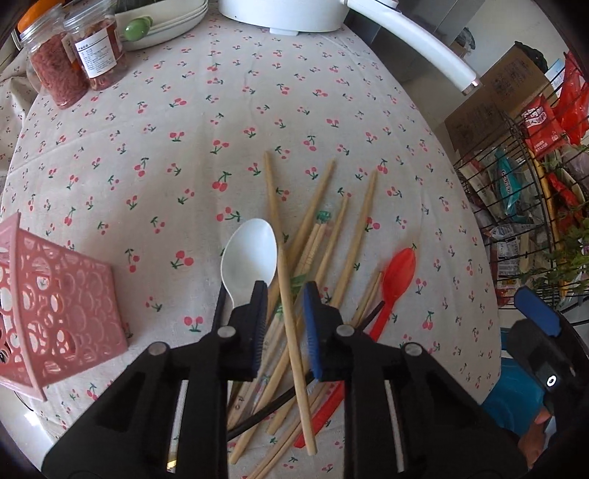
So how far is the surface at (x=394, y=110) from the surface at (x=133, y=275)? Report lengths in centimetres. Return JSON. -> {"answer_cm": 32.2}
Is the surface at (x=412, y=287) further away from the camera than the surface at (x=409, y=158)? Return JSON. -> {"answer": false}
Let me know whether the surface at (x=102, y=198) is farther from the camera than 6 cm. Return JSON. -> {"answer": true}
Does the surface at (x=388, y=150) sit beyond the 38 cm mark from the camera? Return JSON. -> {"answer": false}
What's the range from the camera to the surface at (x=133, y=275)? Report lengths in centimetres. Return JSON. -> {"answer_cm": 13.5}
Can you measure the surface at (x=412, y=287) to the surface at (x=309, y=185)? Report lengths in centimetres. Return JSON. -> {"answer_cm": 12.5}
What distance is the surface at (x=309, y=185) from the camera at? Report lengths in centimetres. Return JSON. -> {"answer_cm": 17.8}
